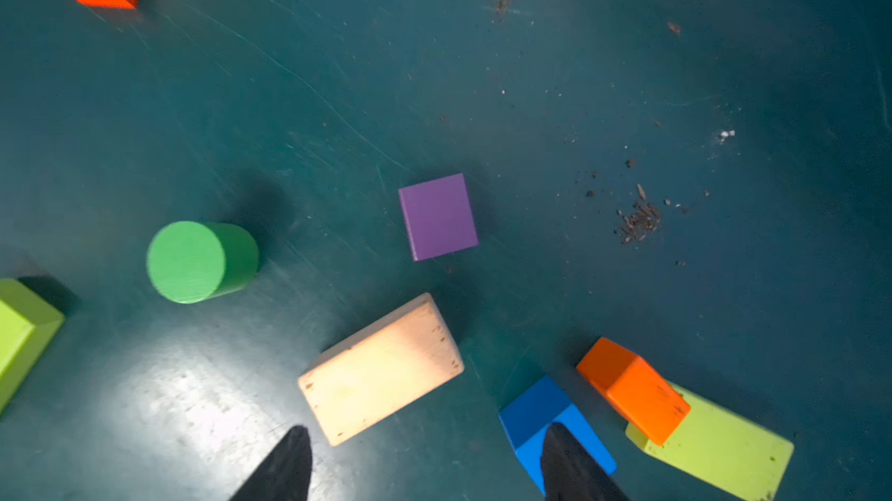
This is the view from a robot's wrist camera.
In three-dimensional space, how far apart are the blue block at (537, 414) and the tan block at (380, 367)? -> ~2.8 inches
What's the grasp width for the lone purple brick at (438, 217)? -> ~1.1 inches
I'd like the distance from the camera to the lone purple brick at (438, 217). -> ~5.9 inches
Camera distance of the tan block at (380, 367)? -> ~5.3 inches
